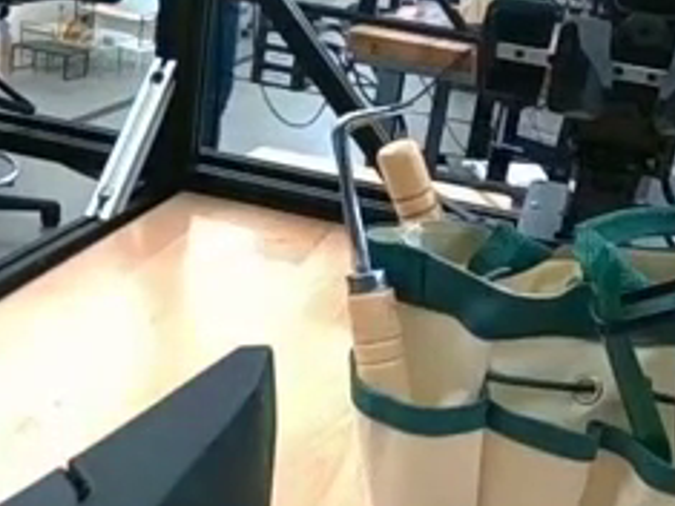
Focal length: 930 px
the spot at pixel 443,24 observed depth	2182 millimetres
viewer distance to the spot at pixel 624,487	297 millimetres
measured depth of the spot at pixel 162,501	71 millimetres
